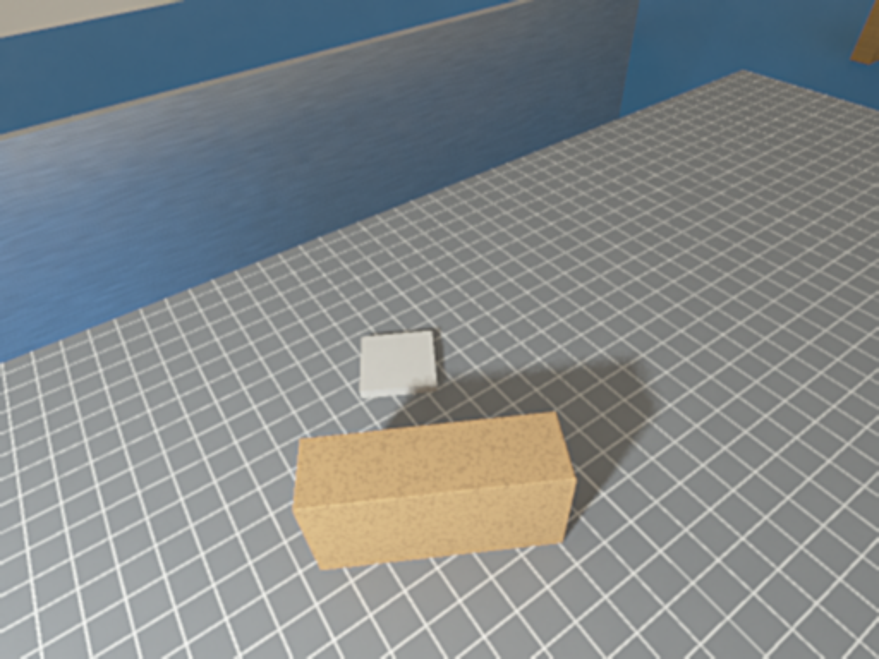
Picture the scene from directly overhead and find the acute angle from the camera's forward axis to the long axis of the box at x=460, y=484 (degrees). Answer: 88°
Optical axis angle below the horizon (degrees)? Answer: 44°
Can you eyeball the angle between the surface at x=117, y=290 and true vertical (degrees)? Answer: 0°
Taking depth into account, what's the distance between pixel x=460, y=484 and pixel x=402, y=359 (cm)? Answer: 20.1 centimetres
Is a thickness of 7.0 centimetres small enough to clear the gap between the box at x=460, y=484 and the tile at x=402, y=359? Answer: yes
